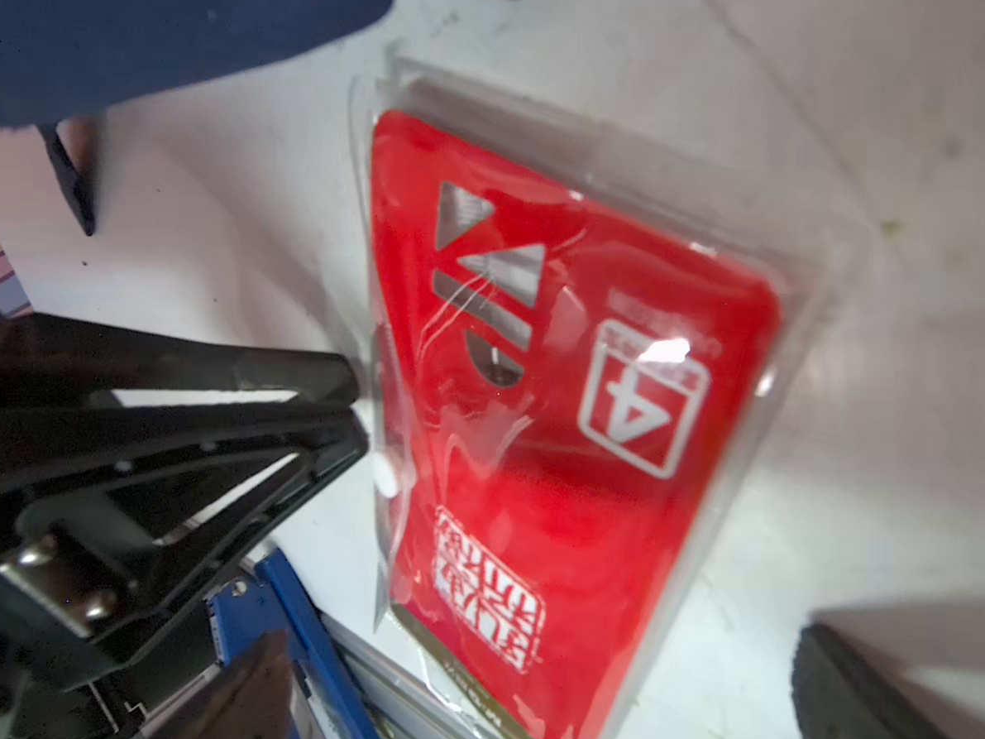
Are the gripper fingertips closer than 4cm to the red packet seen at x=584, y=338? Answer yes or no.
no
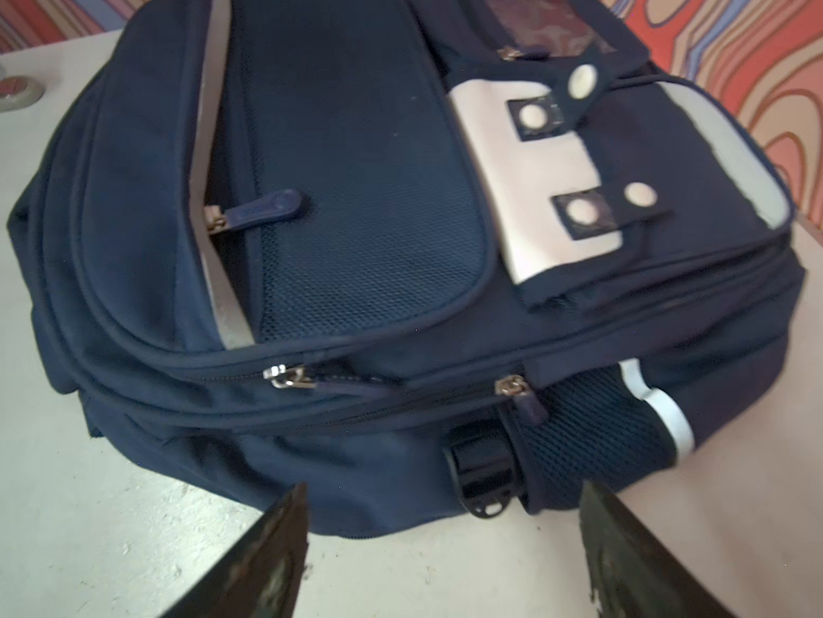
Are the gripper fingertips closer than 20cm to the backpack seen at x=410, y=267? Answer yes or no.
yes
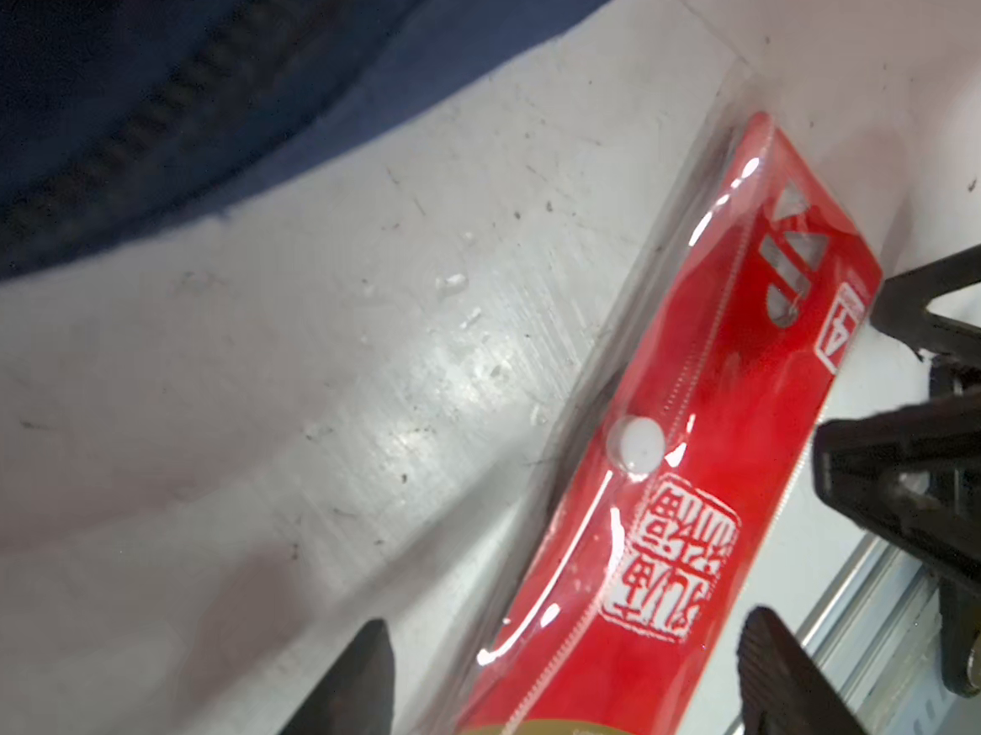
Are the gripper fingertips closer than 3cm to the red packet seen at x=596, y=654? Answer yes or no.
no
